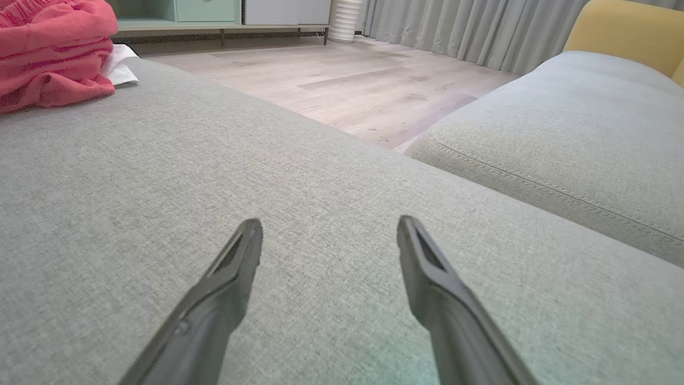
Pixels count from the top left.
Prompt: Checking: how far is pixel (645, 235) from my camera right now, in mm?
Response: 342 millimetres

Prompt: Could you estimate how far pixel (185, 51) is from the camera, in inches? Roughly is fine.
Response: 79 inches

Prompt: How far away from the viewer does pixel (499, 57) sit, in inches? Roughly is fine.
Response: 123 inches

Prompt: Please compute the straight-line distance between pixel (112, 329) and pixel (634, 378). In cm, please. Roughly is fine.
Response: 18 centimetres

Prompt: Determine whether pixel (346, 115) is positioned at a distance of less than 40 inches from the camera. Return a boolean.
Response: False

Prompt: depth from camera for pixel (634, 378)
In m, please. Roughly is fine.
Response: 0.12 metres

